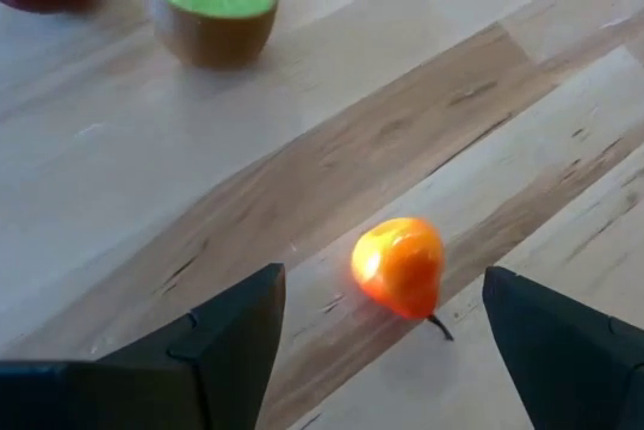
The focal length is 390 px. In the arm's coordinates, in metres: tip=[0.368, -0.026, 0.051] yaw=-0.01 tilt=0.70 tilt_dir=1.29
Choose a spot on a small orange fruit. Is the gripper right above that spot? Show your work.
Small orange fruit: at (398, 260)
Going straight down, the gripper lands at: (352, 300)
Error right in the image ≈ 0.010 m
Error up in the image ≈ 0.010 m
Image right, in the arm's axes = (cos(yaw), sin(yaw)) = (cos(-0.01), sin(-0.01)) = (1.000, -0.010)
Image up, in the arm's axes = (-sin(yaw), cos(yaw)) = (0.010, 1.000)
Move = error right × image right + error up × image up = 0.010 × (1.000, -0.010) + 0.010 × (0.010, 1.000) = (0.010, 0.010) m
New position = tip + move = (0.368, -0.026) + (0.010, 0.010) = (0.378, -0.016) m
Distance to move = √(0.010² + 0.010²) = 0.014 m
Lined up (within 0.02 m)? 0.014 < 0.02, so yes
